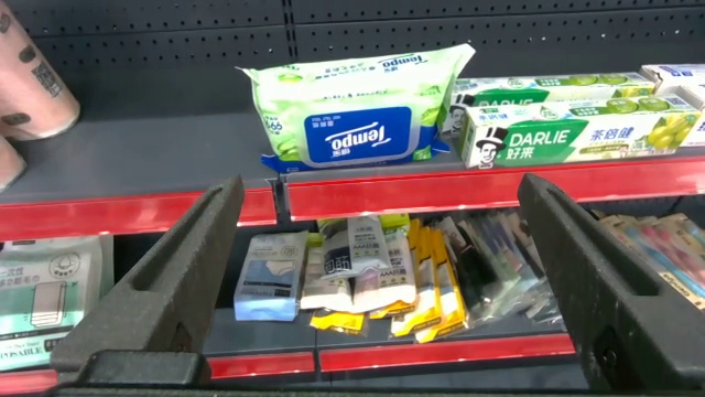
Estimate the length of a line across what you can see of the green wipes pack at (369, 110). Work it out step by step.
Physical size ~ 17.7 cm
Edge pixels: (263, 122), (449, 101)
Size in the image = sqrt((449 - 263)**2 + (122 - 101)**2) = 187 px
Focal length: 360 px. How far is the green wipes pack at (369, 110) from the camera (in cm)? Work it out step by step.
Distance from the camera = focal length * physical size / size in the image = 360 * 17.7 / 187 = 34.1 cm
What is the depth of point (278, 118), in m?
0.320
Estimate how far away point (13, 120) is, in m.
0.408
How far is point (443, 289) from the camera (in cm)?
77.5
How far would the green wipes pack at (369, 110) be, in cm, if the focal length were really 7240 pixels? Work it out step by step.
Distance from the camera = focal length * physical size / size in the image = 7240 * 17.7 / 187 = 685.3 cm
